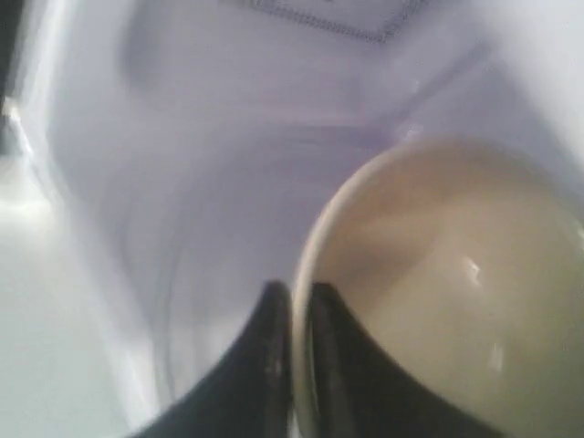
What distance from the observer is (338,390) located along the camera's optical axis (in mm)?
71

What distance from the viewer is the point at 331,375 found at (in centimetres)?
7.6

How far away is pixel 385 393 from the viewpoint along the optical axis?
0.071 m

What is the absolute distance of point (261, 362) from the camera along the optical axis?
0.079m

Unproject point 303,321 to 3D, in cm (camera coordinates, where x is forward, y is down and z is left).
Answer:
(9.7, 2.6, -0.3)

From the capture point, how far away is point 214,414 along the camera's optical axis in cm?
6.3

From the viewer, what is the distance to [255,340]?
0.087 metres

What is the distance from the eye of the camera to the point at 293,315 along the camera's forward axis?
0.101 m

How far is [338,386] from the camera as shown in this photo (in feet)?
0.238

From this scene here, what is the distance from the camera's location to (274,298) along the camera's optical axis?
105 millimetres
